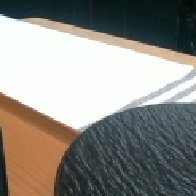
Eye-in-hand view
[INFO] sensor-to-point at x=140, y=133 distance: 267 mm
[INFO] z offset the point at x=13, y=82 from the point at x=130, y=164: 188 mm
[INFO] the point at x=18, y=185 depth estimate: 247 mm
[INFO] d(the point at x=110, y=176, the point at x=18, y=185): 69 mm
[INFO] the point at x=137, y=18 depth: 1837 mm
